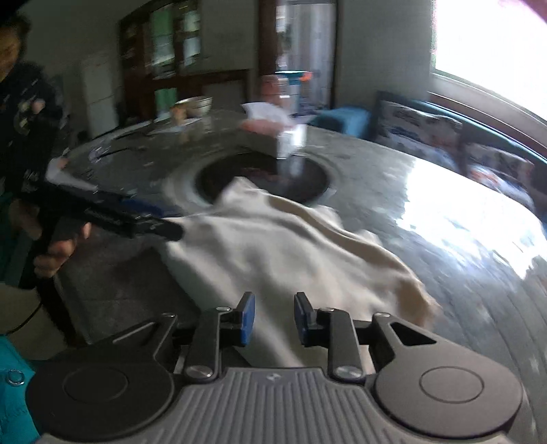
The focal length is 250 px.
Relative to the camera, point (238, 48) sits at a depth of 207.8 centimeters.
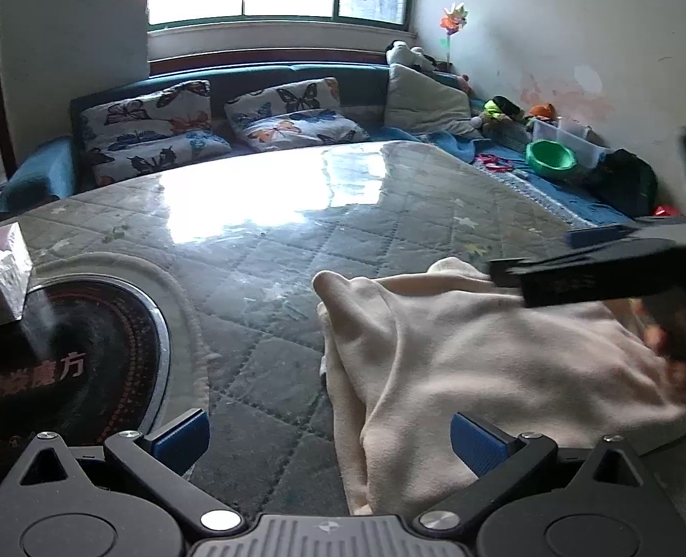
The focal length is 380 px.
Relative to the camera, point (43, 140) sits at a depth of 130.7 centimeters.
